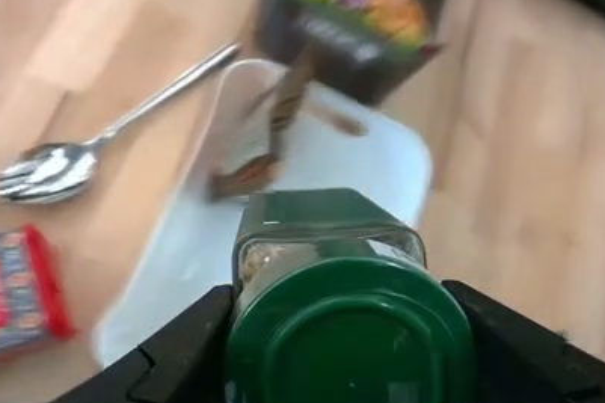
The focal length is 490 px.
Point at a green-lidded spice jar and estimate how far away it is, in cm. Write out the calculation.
Location: (350, 350)
Endpoints: (230, 337), (471, 337)
Span in the image = 471 - 230 = 241 px
True span: about 4.1 cm
Depth = focal length * true span / span in the image = 490 * 4.1 / 241 = 8.3 cm
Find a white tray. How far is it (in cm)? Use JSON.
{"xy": [373, 163], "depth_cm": 34.0}
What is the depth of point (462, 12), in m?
0.464
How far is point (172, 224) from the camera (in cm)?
32.9
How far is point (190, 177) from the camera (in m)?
0.344
